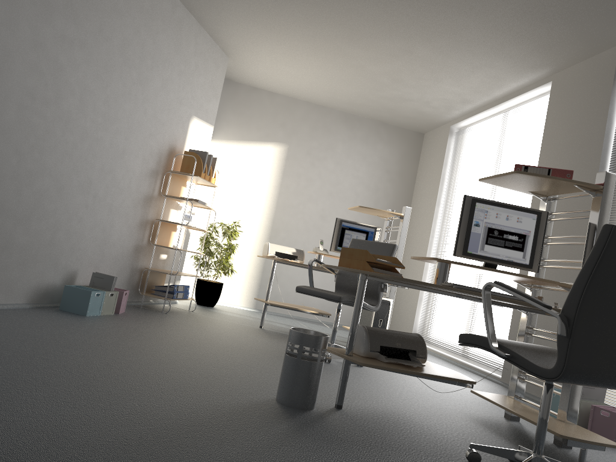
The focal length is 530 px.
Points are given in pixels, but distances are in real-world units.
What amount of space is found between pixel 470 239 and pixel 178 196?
3.47m

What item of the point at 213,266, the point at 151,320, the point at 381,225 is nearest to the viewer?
the point at 151,320

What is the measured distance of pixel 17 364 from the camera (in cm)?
241

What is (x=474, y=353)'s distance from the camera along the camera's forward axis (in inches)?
225

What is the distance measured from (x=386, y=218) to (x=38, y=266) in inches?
145

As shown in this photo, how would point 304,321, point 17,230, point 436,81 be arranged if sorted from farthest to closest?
point 304,321 > point 436,81 > point 17,230

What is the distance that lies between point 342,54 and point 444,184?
2.36m

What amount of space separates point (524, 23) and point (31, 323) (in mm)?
4294

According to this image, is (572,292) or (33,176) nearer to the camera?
(572,292)

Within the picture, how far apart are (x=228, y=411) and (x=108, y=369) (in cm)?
71

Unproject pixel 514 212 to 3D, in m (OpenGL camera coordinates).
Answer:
(1.23, 0.11, -3.20)

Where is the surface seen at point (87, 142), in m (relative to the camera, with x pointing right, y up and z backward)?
(-1.76, 0.70, -4.26)

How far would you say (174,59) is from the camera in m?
5.28

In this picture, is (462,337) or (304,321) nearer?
(462,337)

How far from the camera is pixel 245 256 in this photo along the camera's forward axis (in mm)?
7216

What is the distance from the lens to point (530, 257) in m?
3.18

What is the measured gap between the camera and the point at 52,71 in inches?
149

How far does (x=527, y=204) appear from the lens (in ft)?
17.8

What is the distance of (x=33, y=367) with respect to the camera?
242 centimetres

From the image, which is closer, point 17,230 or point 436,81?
point 17,230

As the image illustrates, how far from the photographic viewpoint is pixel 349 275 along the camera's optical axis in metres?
4.68

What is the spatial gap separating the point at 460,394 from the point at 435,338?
2.46 meters

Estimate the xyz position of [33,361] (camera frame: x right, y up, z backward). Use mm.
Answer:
(-1290, -616, -2511)
